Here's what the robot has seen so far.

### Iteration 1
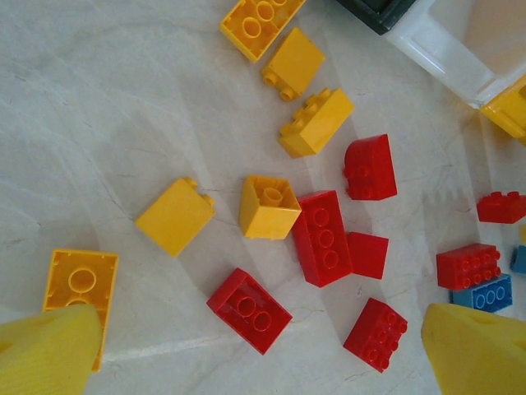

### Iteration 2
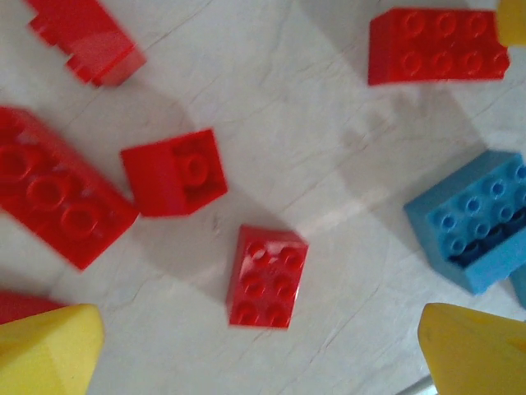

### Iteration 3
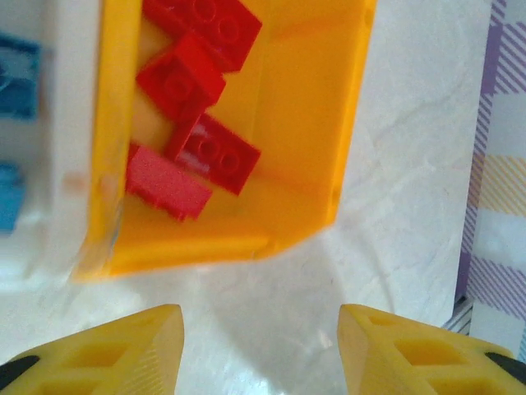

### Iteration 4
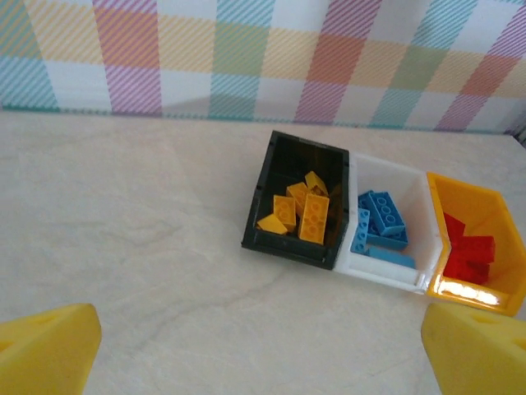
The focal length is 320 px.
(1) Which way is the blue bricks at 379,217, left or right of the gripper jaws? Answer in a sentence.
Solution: In this image, the blue bricks at 379,217 sit on the gripper's right.
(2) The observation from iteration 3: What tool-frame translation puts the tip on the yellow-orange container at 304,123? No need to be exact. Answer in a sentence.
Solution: Reaching the yellow-orange container at 304,123 means the fingers travel 3 cm right, 3 cm up and 12 cm forward.
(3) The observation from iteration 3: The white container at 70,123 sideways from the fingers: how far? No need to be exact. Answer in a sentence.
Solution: The arm's lateral step to align the jaws with the white container at 70,123 is 6 cm left.
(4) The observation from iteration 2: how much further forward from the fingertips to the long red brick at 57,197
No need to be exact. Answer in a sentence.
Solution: Only counting the approach direction, the long red brick at 57,197 is forward of the fingertip plane by 5 cm.
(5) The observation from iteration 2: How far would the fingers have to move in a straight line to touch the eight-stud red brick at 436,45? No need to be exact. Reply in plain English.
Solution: Distance from the fingertips to the eight-stud red brick at 436,45: 14 cm.
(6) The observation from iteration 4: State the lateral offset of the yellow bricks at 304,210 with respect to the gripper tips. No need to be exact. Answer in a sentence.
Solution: Compared with the fingertips, the yellow bricks at 304,210 sit off to the side by 6 cm right.
